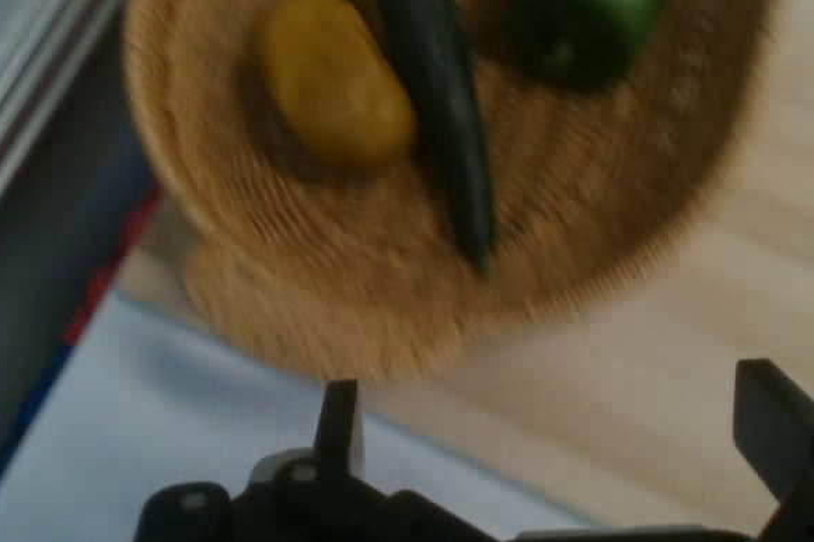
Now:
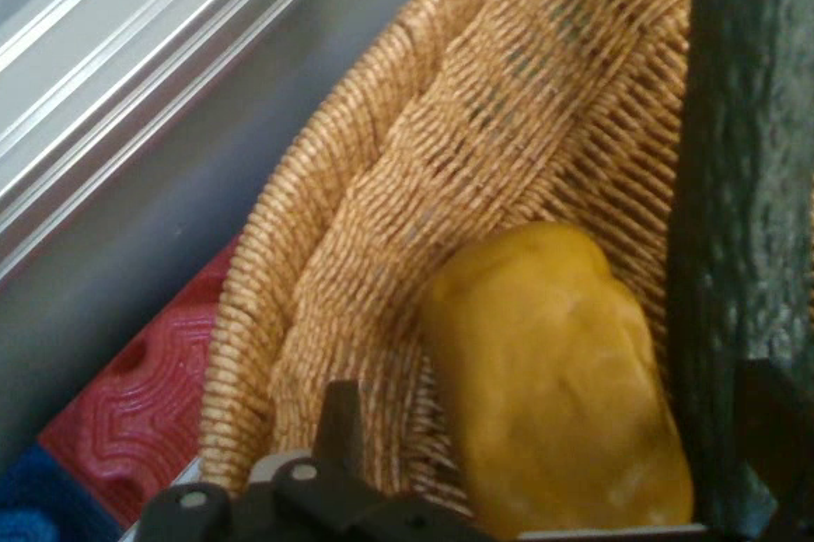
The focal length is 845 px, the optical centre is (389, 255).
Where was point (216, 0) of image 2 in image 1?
out of view
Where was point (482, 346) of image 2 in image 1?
[274, 50]
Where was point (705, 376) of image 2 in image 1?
[398, 35]
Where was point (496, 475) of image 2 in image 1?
[295, 108]
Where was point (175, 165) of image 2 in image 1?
[99, 96]
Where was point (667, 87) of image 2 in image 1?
out of view
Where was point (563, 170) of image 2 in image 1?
out of view
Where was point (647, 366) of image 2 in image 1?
[363, 34]
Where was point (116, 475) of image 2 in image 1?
hidden
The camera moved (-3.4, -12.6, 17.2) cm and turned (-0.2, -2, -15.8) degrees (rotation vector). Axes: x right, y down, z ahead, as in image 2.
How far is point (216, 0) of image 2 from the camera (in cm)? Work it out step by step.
Same point in image 1: out of view, so can't triangulate
Depth ~ 40.2 cm
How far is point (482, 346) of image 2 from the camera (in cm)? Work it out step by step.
Same point in image 1: (274, 50)
Lens distortion: small
Without the rotation = (274, 50) rotated by (0.2, 2, 15.8) degrees = (364, 28)
Shift in y = 28 - 346 = -318 px
Pixels from centre = 28 - 255 = -227 px
Depth = (focal length * move down - pixels from centre * move ahead) / shift = (845 * (-12.6) - (-227) * 17.2) / (-318) = (-10647 - (-3904.4)) / (-318) = -6742.6 / (-318) = 21.2 cm
